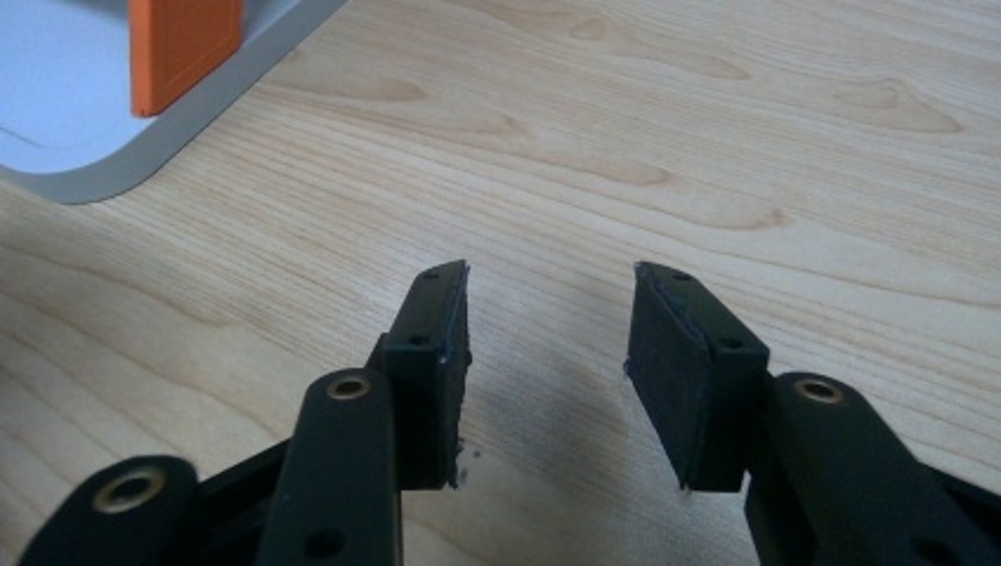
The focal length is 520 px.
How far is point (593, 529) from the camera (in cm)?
10.5
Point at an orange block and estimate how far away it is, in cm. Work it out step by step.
Pixel: (185, 38)
Edges: (131, 58), (227, 58)
Size in pixels = 227 - 131 = 96 px
Actual size: about 2.6 cm
Depth = focal length * actual size / size in pixels = 520 * 2.6 / 96 = 14.1 cm
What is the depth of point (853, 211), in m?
0.149
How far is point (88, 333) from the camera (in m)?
0.126
